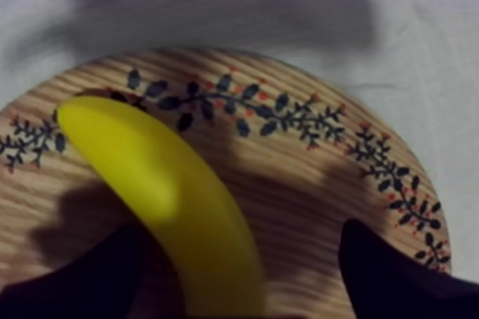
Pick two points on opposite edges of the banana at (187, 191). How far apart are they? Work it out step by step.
Physical span ~ 2.8 cm
Opposite edges: (142, 222), (214, 173)
Apparent span = sqrt((214 - 142)**2 + (222 - 173)**2) = 87 px
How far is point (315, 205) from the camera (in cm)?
14.3
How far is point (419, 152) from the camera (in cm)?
15.7
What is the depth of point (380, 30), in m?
0.14
